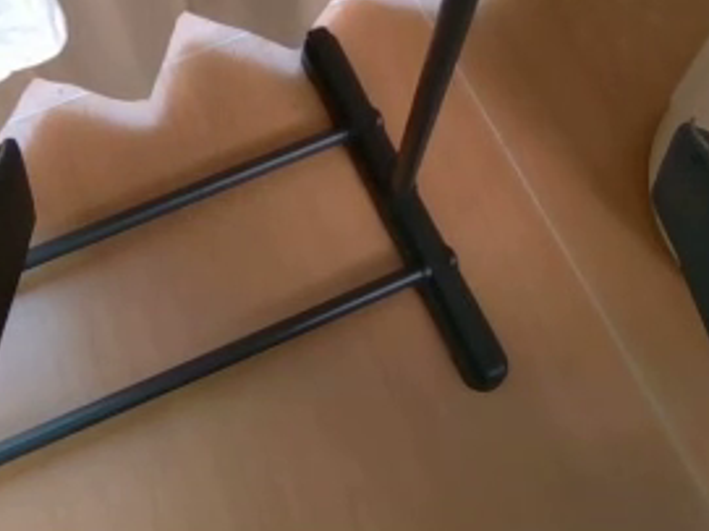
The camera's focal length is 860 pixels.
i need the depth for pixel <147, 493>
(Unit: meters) Looks like 0.762 meters.
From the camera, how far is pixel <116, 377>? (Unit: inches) About 31.4 inches.
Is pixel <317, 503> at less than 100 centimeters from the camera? Yes
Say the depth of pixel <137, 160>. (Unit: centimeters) I'd say 87.9 centimeters.
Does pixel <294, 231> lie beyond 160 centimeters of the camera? No
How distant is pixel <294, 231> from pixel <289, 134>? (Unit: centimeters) Around 11.2 centimeters, point to point.
